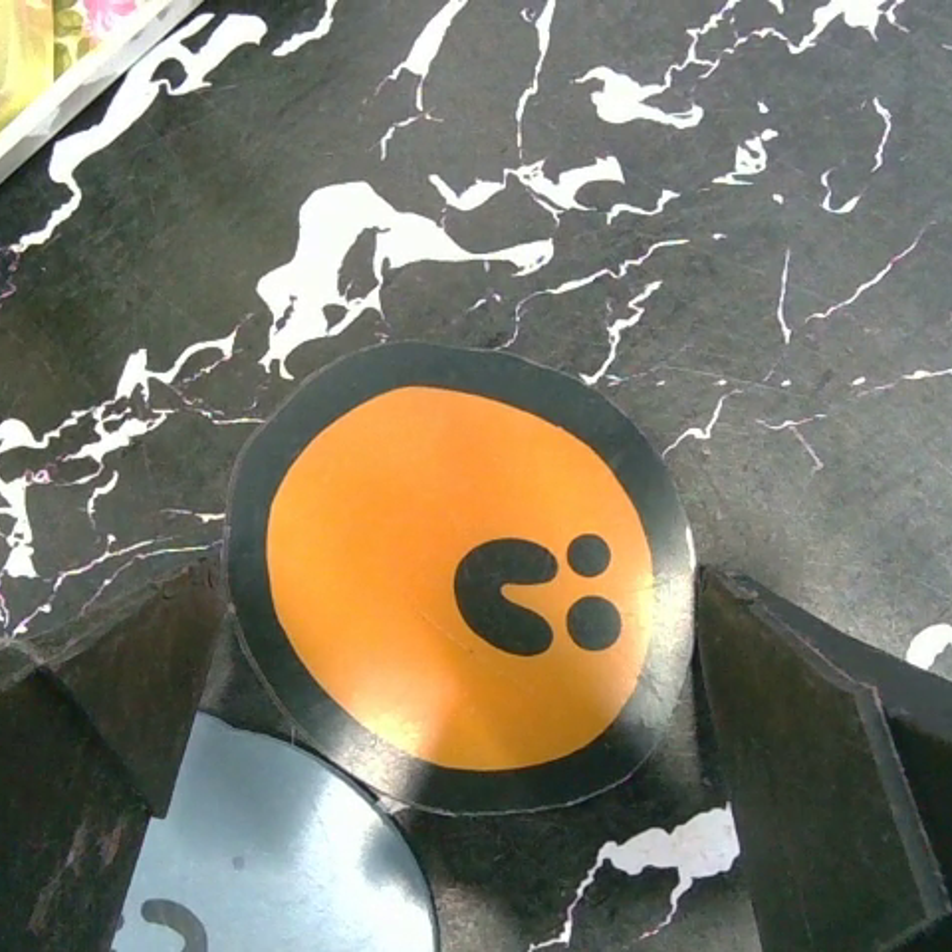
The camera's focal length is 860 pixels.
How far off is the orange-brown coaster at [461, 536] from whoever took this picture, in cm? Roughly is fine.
Approx. 16 centimeters
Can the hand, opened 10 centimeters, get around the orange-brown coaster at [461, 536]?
Yes
